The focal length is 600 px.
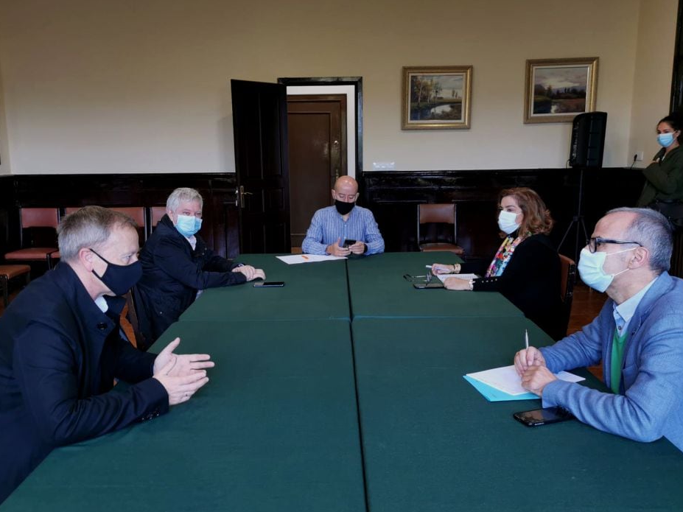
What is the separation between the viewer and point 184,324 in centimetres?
257

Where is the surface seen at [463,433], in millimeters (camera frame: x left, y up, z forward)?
(-318, -464, 1561)

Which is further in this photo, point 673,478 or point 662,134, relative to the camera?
point 662,134

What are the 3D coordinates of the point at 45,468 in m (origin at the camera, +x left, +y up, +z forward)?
(0.69, -0.50, 1.40)

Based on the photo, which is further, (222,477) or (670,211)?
(670,211)

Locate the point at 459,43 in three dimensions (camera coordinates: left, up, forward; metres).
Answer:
(-1.36, 2.45, 6.94)

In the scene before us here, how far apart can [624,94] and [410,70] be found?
2.50m

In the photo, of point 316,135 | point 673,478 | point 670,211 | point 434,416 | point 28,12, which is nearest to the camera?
point 673,478

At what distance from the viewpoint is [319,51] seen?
6951 millimetres

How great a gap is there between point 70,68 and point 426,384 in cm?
667

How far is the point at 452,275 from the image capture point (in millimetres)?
3650

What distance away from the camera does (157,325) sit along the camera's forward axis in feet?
11.1

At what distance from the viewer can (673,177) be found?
519 centimetres

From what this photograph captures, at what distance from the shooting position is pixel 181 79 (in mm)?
7023

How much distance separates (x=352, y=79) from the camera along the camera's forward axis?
275 inches

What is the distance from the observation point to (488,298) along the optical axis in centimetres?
305

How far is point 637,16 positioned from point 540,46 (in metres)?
1.12

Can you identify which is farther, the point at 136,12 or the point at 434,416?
the point at 136,12

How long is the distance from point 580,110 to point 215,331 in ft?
19.5

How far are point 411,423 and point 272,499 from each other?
0.49m

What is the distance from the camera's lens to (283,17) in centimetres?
692

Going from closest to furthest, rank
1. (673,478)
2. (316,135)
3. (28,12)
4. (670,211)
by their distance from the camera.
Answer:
(673,478) < (670,211) < (28,12) < (316,135)

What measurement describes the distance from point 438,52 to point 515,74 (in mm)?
927
